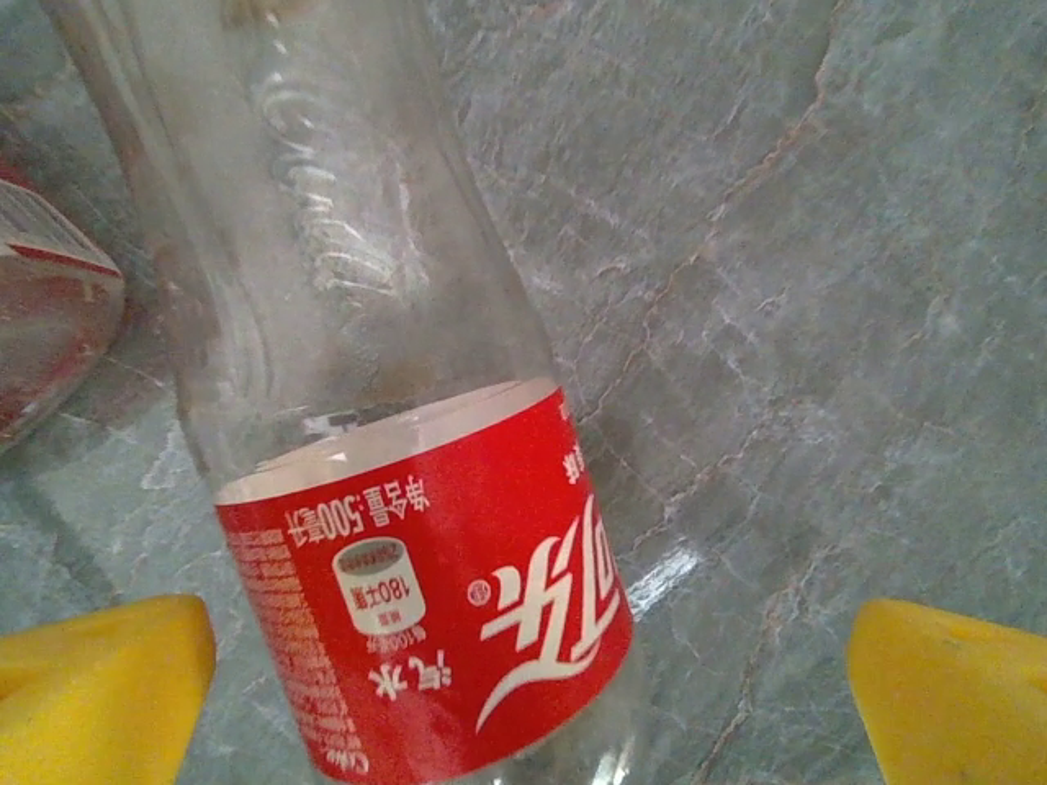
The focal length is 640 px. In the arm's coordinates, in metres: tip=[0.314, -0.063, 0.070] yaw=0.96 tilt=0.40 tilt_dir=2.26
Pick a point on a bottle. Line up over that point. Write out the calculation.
Bottle: at (417, 558)
Spot straight below the gripper: (532, 627)
Offset right in the picture ≈ -0.016 m
Offset up in the picture ≈ 0.012 m
Picture right, in the arm's axes = (cos(yaw), sin(yaw)) = (cos(0.96), sin(0.96)) = (0.574, 0.819)
Picture up, in the arm's axes = (-sin(yaw), cos(yaw)) = (-0.819, 0.574)
Move = offset right * picture right + offset up * picture up = -0.016 * (0.574, 0.819) + 0.012 * (-0.819, 0.574) = (-0.019, -0.006) m
New position = tip + move = (0.314, -0.063) + (-0.019, -0.006) = (0.295, -0.069) m
Distance to move = sqrt((-0.019)^2 + (-0.006)^2) = 0.01992 m
Lined up before moving (within 0.02 m)? 0.01992 < 0.02, so yes
